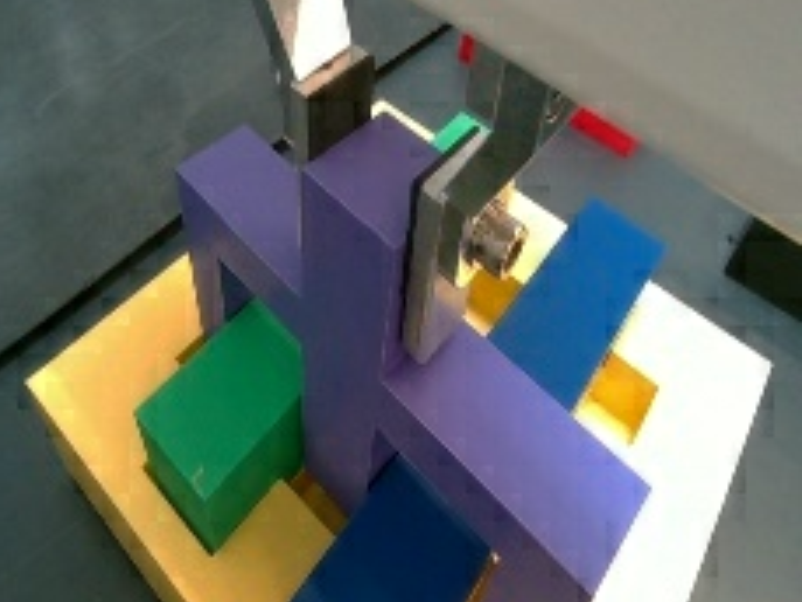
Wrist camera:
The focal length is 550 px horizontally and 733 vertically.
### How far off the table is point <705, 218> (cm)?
Its height is 0.0 cm.

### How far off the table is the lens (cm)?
The camera is at 22.9 cm.

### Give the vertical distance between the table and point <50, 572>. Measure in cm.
Its height is 0.0 cm.

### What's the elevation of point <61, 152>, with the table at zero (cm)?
It's 4.9 cm up.

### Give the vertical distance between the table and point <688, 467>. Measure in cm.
Its height is 5.3 cm.

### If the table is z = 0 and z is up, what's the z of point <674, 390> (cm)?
It's 5.3 cm up.

